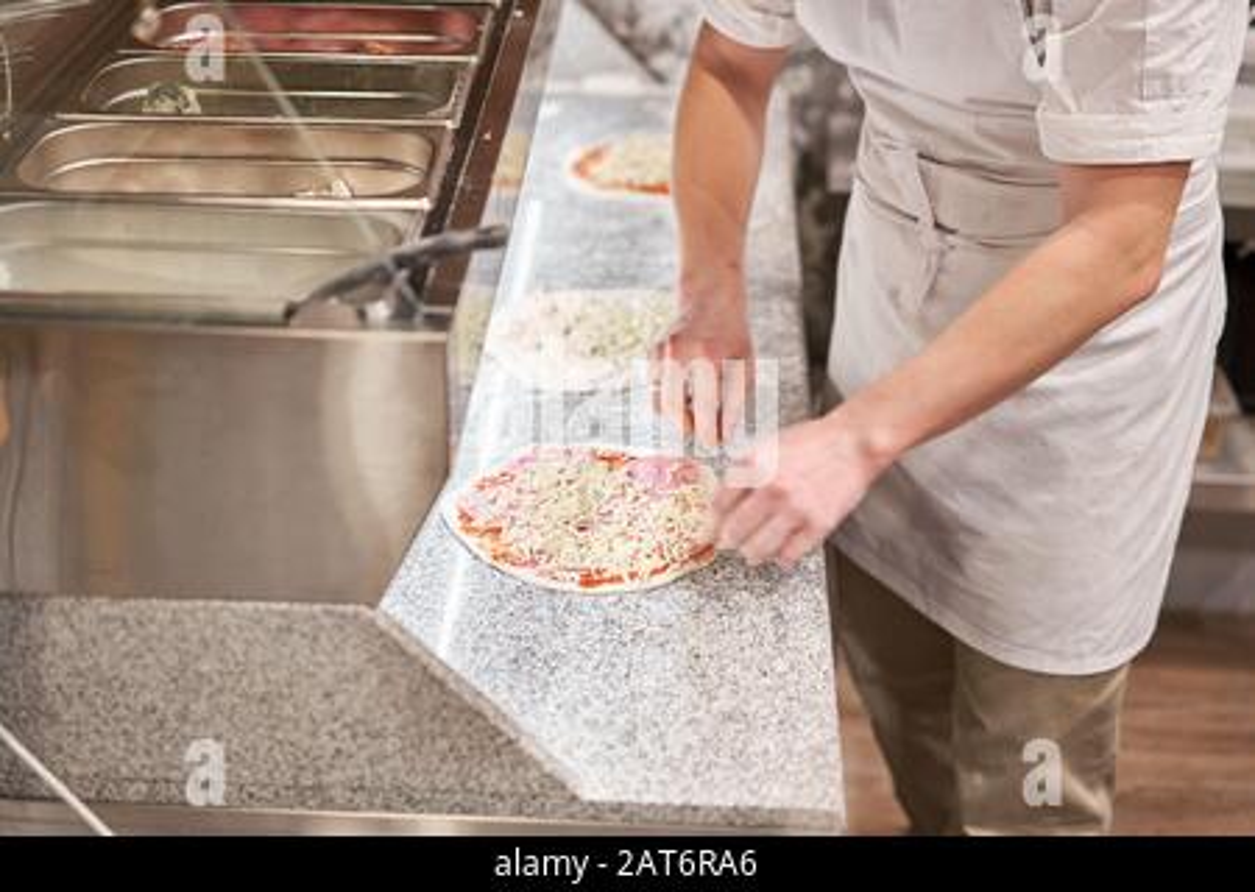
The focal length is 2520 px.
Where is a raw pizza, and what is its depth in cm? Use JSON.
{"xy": [589, 517], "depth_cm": 333.4}
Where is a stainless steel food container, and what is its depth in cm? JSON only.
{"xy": [285, 90], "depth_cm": 311.5}
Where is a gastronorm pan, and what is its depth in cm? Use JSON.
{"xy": [238, 160], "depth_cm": 294.5}
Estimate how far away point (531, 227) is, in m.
4.442
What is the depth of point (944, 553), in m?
3.583
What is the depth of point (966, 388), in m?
3.034
